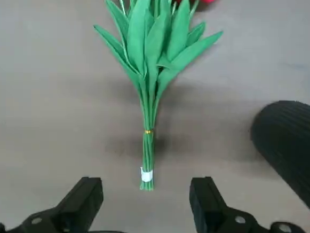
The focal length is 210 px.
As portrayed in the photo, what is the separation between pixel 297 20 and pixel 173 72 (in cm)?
18.0

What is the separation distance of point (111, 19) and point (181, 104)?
6.16 inches

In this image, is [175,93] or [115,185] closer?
[175,93]

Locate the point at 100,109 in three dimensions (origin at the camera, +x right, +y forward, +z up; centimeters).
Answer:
(-8.5, 32.8, 1.1)

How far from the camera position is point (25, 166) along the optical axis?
0.37m

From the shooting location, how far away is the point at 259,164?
319 millimetres

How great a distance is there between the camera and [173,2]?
0.820ft

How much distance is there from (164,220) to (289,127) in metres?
0.26

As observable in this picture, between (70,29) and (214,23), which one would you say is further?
(70,29)

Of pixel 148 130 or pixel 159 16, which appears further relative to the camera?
pixel 148 130

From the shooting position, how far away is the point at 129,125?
0.33 meters

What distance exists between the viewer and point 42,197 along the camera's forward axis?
381 millimetres

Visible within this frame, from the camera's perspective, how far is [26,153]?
362 millimetres

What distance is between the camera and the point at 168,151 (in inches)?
13.05

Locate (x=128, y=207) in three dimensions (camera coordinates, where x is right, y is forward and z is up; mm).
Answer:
(-47, 366, -162)

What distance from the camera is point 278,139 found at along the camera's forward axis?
22.7cm

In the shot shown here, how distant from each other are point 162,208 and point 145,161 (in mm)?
101
